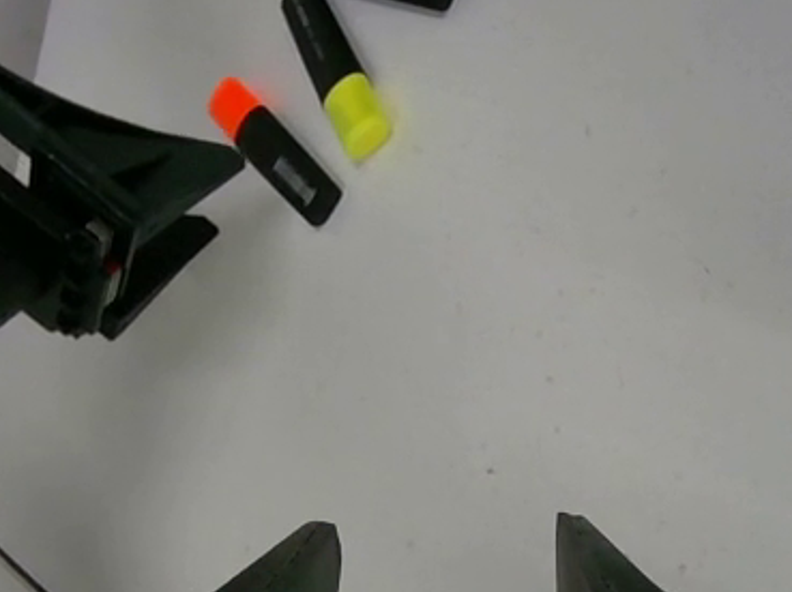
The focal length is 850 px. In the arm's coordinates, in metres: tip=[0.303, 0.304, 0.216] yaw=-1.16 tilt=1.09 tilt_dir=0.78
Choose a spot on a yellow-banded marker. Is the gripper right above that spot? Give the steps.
Yellow-banded marker: pixel (340, 82)
Where the gripper would land: (766, 521)
Error right in the picture ≈ -0.178 m
Error up in the picture ≈ 0.206 m
Picture right, in the arm's axes = (cos(yaw), sin(yaw)) = (cos(-1.16), sin(-1.16)) = (0.399, -0.917)
Picture up, in the arm's axes = (-sin(yaw), cos(yaw)) = (0.917, 0.399)
Move = error right * picture right + error up * picture up = -0.178 * (0.399, -0.917) + 0.206 * (0.917, 0.399) = (0.118, 0.245) m
Goal = tip + move = (0.303, 0.304) + (0.118, 0.245) = (0.421, 0.549) m
Length of the move = sqrt(0.118^2 + 0.245^2) = 0.272 m
Lined up (within 0.02 m)? 0.272 >= 0.02, so no
